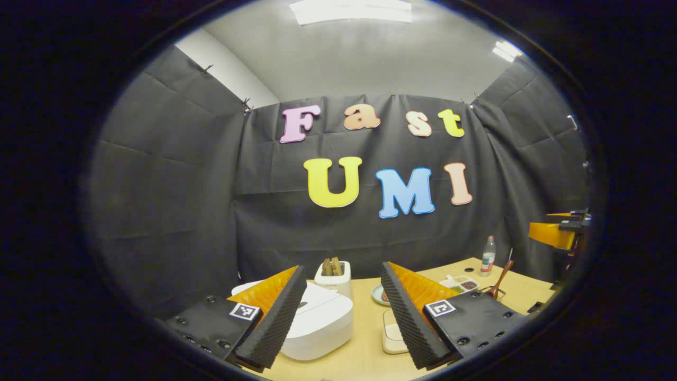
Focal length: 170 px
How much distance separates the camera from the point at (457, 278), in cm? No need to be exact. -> 61
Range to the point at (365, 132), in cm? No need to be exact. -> 107
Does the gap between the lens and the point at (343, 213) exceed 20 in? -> yes
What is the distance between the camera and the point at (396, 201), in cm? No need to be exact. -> 99
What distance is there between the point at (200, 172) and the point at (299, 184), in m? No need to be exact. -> 0.67
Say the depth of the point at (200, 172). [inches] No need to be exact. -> 30
